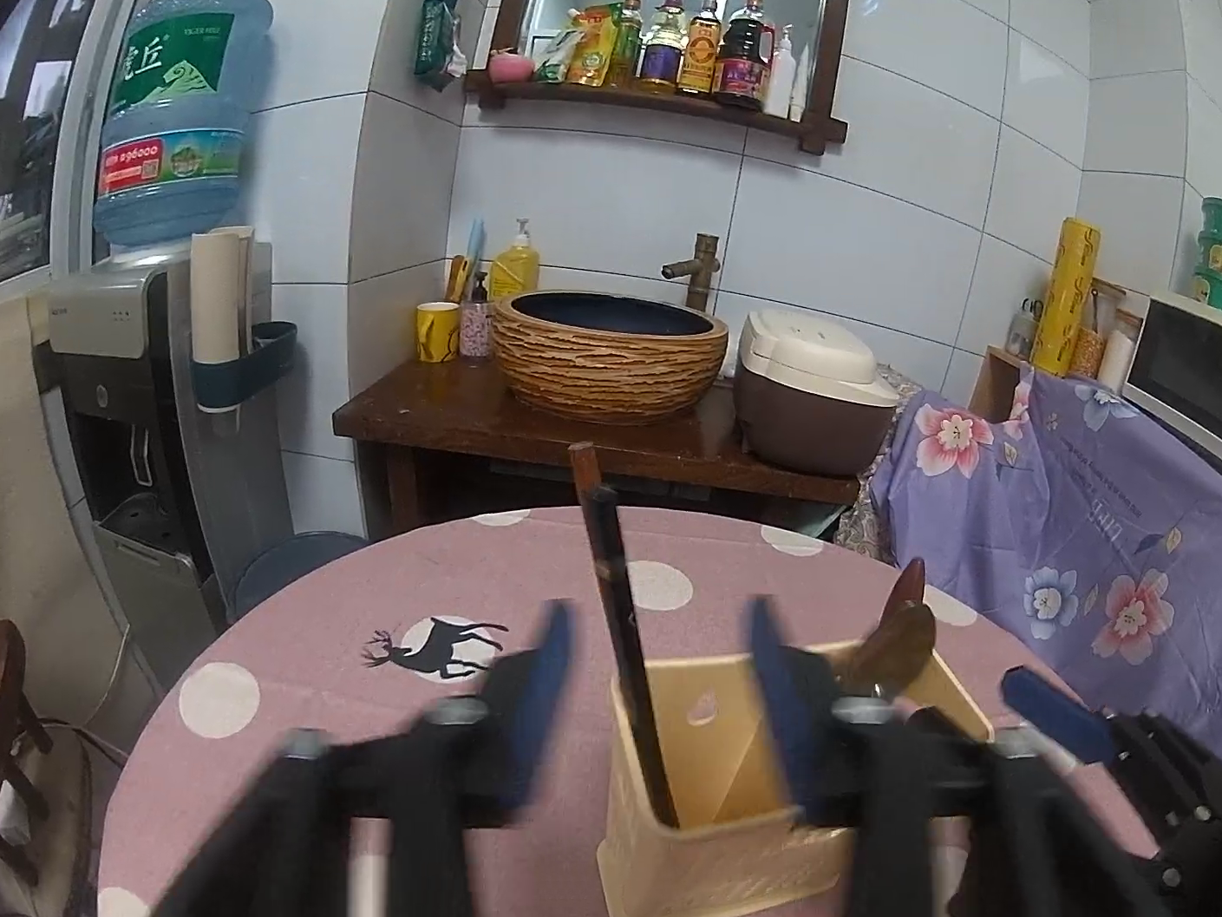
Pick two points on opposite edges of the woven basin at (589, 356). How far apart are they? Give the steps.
Physical size ≈ 34.1 cm
Edge pixels: (493, 342), (716, 374)
Apparent size = √((716 − 493)² + (374 − 342)²) = 225 px
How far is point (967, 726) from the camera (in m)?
0.17
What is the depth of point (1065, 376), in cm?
90.4
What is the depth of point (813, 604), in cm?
47.6
